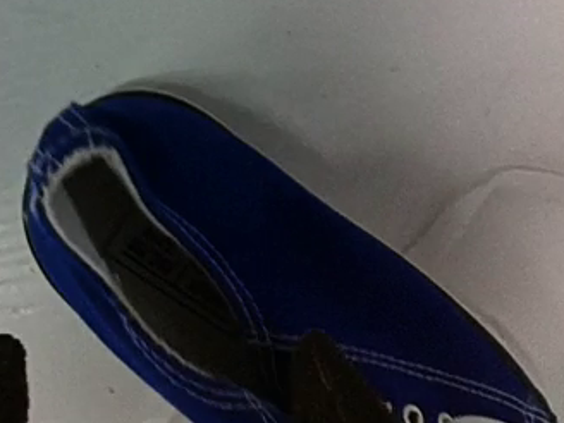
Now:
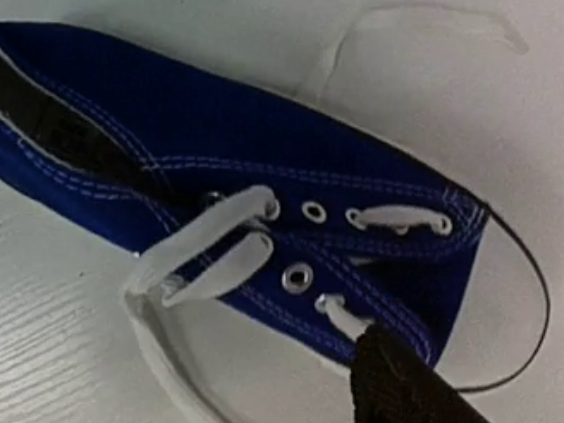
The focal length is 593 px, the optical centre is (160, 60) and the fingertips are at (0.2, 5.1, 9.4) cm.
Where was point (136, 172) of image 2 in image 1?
[243, 345]
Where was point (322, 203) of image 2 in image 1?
[421, 408]
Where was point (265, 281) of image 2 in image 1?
out of view
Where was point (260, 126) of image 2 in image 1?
[387, 304]
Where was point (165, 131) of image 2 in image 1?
[288, 299]
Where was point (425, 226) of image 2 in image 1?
out of view
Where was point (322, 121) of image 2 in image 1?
[446, 305]
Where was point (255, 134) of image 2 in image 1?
[379, 314]
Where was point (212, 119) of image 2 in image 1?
[337, 284]
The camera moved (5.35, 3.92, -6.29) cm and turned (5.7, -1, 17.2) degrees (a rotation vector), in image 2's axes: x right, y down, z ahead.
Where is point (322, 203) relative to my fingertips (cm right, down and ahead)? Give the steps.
In image 1: (421, 408)
Lens distortion: too large to triangulate
Depth by eye ≈ 19.0 cm
Right of the camera ≈ 5.4 cm
Down from the camera ≈ 4.8 cm
Offset = (right, down, depth) − fingertips = (5.4, 4.8, 19.0) − (0.2, 5.1, 9.4) = (5.2, -0.3, 9.6) cm
Between the fingers? no
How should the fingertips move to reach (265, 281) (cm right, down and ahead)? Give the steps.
In image 1: out of view, so can't triangulate
Depth by eye ≈ 18.0 cm
Right of the camera ≈ 3.4 cm
Down from the camera ≈ 7.1 cm
Offset = (right, down, depth) − fingertips = (3.4, 7.1, 18.0) − (0.2, 5.1, 9.4) = (3.2, 2.0, 8.6) cm
Between the fingers? no
